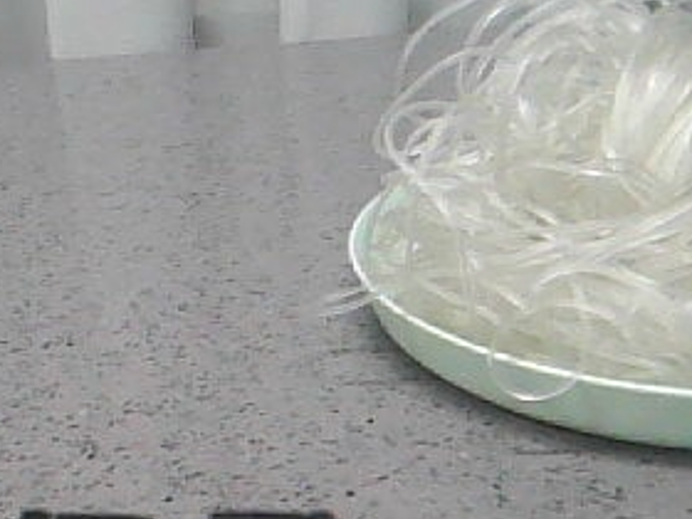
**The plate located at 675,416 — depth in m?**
0.277 m

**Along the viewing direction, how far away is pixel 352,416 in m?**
0.305 m

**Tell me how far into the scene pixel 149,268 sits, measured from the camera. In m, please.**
0.399 m

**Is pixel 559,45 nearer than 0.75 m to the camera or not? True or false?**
true

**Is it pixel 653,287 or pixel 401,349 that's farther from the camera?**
pixel 401,349

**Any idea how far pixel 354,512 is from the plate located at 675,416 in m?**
0.073 m

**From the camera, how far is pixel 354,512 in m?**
0.265 m

